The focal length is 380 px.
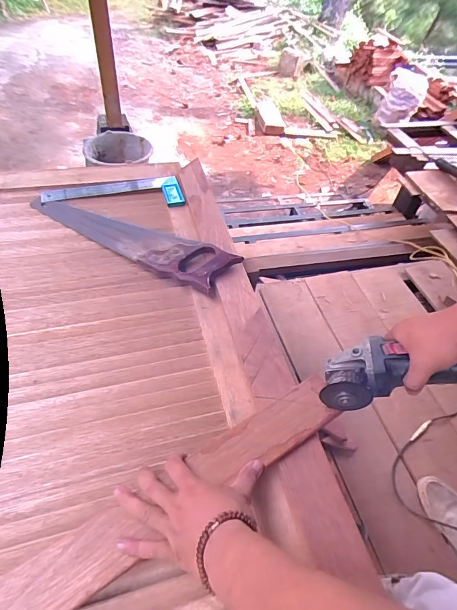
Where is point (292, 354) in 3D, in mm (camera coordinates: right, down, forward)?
(202, 157, 1194)

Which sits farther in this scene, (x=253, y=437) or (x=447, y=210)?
(x=447, y=210)

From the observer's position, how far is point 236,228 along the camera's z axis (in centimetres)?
210.1

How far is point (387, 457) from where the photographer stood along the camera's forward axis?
3.376 feet

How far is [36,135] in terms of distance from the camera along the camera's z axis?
7.828ft

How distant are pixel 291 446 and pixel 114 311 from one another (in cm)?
36.1

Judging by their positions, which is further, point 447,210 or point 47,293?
point 447,210

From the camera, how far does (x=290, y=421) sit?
50.9cm

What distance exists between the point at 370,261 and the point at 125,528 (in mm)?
1601

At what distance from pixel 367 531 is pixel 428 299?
90.6 cm

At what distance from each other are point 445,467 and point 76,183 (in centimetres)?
118.2

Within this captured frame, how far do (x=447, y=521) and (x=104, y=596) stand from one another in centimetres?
84.2

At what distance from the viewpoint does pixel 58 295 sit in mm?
646

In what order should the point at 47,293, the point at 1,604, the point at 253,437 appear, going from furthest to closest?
the point at 47,293 → the point at 253,437 → the point at 1,604

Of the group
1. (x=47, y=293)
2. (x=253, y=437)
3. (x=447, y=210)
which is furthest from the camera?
(x=447, y=210)

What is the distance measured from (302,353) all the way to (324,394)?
70.7cm

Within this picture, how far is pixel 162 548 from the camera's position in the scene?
0.40 metres

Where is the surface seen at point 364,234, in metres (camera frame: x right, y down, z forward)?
(0.738, -0.383, 2.045)

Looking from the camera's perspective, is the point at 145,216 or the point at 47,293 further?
the point at 145,216

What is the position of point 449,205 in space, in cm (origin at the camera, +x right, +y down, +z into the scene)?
(107.1, -48.1, 181.9)

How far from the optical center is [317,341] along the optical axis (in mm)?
1241

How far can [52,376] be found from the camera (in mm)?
556

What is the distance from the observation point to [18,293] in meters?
0.64
